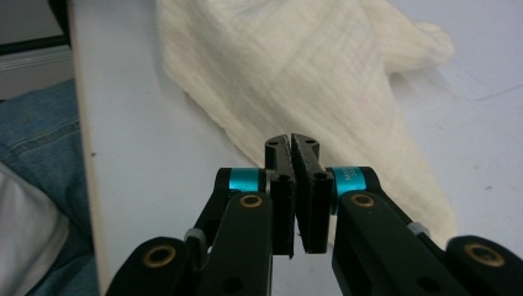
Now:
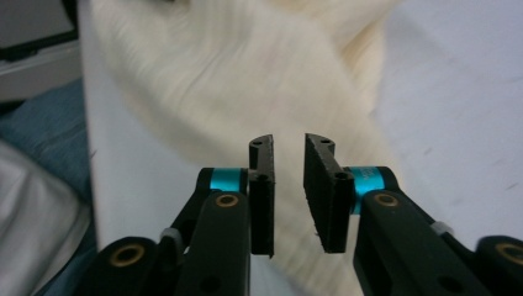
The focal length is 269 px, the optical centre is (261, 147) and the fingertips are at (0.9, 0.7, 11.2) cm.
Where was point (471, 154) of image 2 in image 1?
[454, 160]
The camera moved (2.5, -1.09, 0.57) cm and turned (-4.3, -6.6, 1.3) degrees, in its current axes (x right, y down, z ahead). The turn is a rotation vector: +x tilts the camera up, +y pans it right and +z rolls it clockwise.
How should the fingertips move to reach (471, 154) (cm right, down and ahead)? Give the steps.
In image 1: (454, 160)
Lens distortion: small
With the camera's turn undone = (454, 160) rotated by (4.3, 6.6, -1.3) degrees = (505, 135)
Shift in x = 505 - 471 = 34 px
Pixels from centre = 505 - 261 = 244 px
Depth = (focal length * move right - pixels from centre * move ahead) / shift = (269 * 2.5 - 244 * 0.57) / 34 = (672.5 - 139.08) / 34 = 533.42 / 34 = 15.7 cm
Right of the camera = (x - centre x) * depth / focal length = (471 - 261) * 15.7 / 269 = 12.3 cm
Down from the camera = (y - centre y) * depth / focal length = (154 - 147) * 15.7 / 269 = 0.4 cm
Offset = (right, down, depth) - fingertips = (12.3, 0.4, 15.7) - (0.9, 0.7, 11.2) = (11.4, -0.3, 4.5) cm
Between the fingers? no
